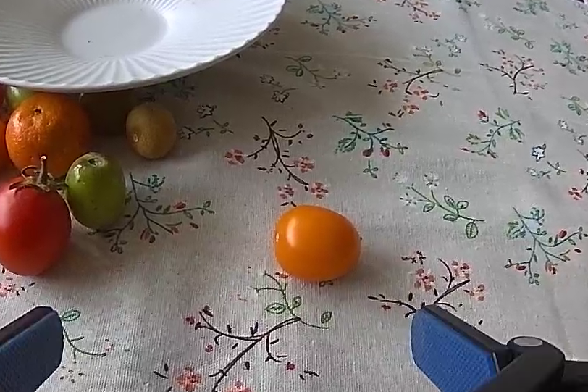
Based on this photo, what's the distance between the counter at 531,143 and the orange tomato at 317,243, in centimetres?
17.3 cm

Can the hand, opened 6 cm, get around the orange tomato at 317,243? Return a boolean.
true

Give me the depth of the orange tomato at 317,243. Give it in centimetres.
21.6 cm

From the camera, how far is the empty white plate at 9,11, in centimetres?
30.8 cm

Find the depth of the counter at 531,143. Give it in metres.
0.293 m

